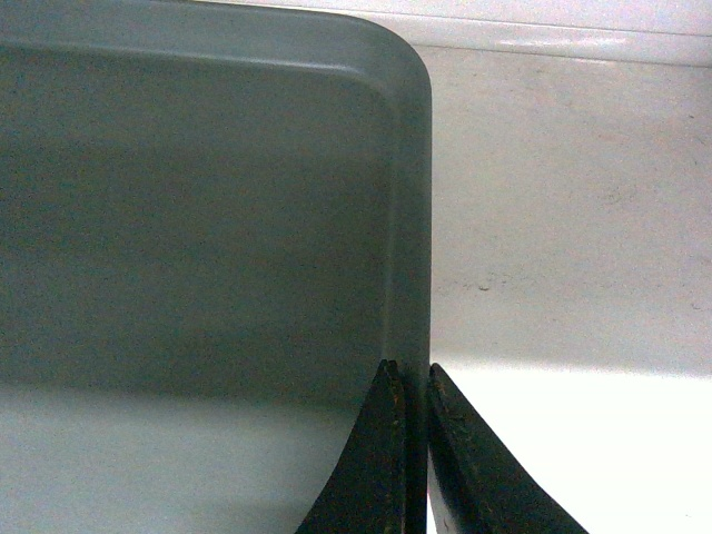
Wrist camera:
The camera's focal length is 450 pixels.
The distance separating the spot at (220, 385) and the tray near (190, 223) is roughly 0.051 m.
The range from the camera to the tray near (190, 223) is 0.130 m.
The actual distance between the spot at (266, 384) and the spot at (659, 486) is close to 0.150 m.
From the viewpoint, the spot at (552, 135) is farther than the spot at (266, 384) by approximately 0.150 m.
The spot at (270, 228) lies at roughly 0.131 m from the camera.
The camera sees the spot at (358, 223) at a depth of 0.136 m.
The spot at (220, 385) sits 0.106 m from the camera.
